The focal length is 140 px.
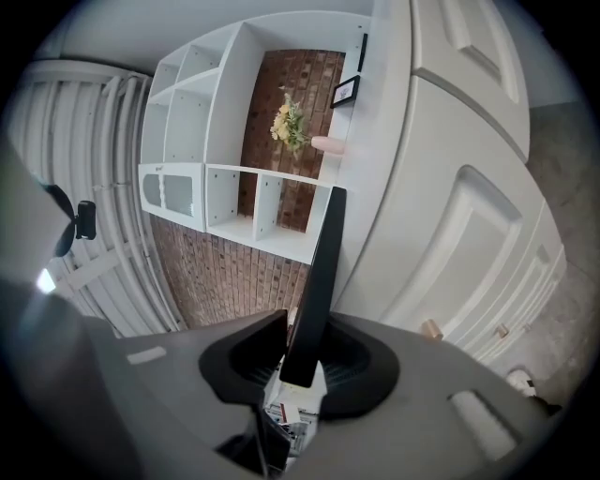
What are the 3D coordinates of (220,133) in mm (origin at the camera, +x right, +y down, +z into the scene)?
(-325, -439, 457)

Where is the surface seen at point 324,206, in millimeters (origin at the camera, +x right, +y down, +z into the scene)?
(112, -151, 625)

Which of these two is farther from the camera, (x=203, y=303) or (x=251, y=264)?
(x=203, y=303)

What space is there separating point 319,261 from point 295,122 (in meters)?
0.548

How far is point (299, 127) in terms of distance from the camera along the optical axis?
437mm

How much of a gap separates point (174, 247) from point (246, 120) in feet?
4.290

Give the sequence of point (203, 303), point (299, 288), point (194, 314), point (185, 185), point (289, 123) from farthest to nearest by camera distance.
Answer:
point (194, 314) > point (203, 303) > point (299, 288) > point (185, 185) > point (289, 123)

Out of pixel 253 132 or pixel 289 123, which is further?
pixel 253 132

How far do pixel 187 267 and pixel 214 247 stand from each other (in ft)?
1.804

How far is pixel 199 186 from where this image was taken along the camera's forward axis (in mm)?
474

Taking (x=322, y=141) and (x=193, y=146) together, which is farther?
(x=193, y=146)

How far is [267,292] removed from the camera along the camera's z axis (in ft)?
3.434

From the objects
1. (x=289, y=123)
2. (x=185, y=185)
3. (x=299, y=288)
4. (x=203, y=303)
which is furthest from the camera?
(x=203, y=303)

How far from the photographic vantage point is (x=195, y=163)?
43.9 cm

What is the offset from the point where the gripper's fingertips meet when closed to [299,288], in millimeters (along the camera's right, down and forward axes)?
(4, 285, 859)

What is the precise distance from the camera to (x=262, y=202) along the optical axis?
493 mm

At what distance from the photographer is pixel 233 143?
0.556m

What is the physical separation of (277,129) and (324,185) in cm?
31.9

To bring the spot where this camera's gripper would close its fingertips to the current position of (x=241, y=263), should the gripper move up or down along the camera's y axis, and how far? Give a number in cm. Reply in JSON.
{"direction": "down", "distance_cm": 12.3}

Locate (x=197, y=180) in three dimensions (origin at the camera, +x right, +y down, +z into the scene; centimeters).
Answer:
(-40.6, -23.7, 46.6)

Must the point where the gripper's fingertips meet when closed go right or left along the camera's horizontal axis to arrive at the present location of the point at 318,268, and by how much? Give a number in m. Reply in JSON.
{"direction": "right", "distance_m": 0.020}

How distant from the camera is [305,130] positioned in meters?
0.598

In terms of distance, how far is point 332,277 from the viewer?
0.097 meters

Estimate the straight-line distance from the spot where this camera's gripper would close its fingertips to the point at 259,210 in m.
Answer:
0.439

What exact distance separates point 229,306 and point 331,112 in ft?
5.519

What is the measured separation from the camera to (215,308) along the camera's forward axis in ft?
4.396

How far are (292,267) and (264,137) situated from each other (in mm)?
785
